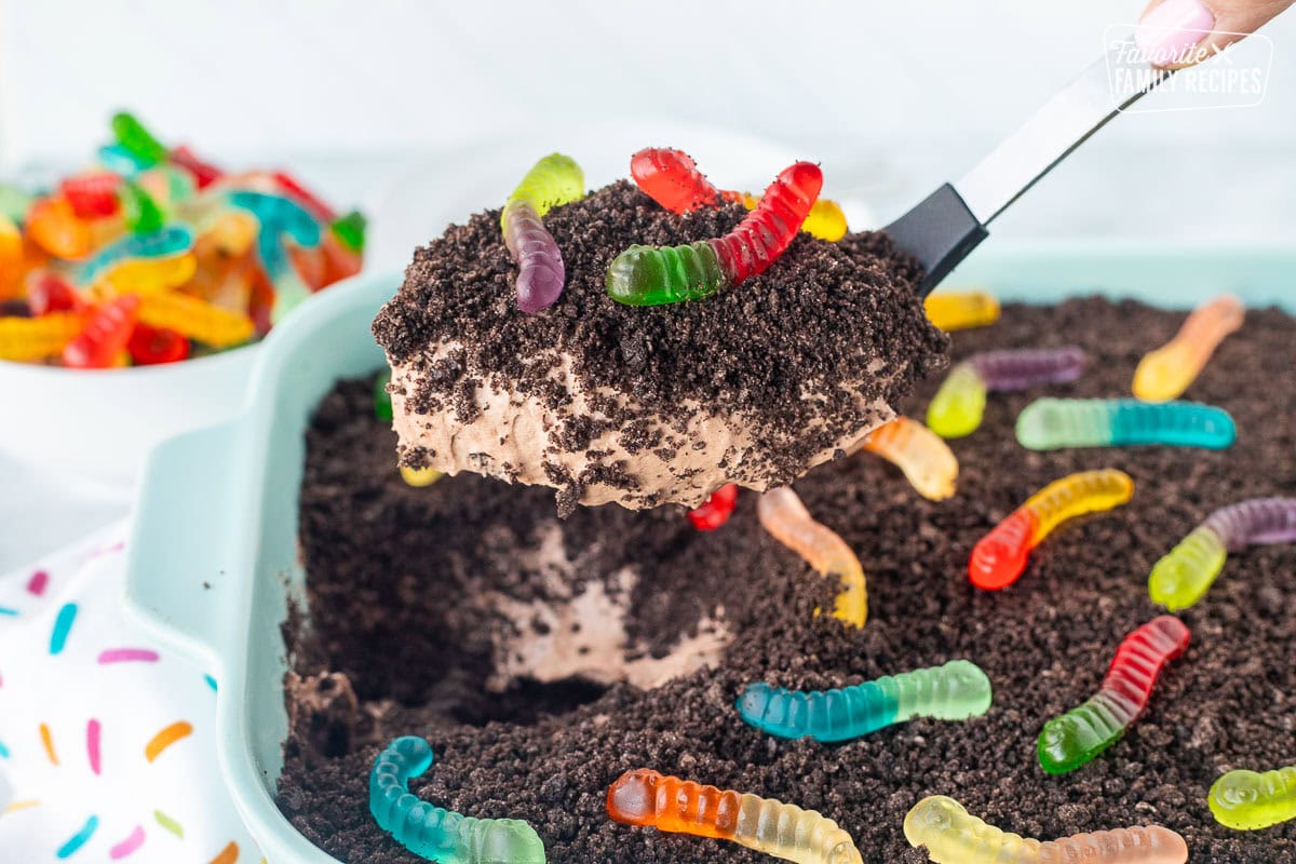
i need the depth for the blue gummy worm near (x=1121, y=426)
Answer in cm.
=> I'd say 47 cm.
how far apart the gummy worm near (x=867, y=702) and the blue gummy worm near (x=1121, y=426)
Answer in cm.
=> My estimate is 12 cm.
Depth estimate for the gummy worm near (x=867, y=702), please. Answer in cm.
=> About 39 cm from the camera.
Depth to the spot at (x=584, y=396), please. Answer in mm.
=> The depth is 369 mm.
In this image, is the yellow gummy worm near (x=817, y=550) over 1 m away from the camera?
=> nope
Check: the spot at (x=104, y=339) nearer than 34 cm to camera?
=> nope
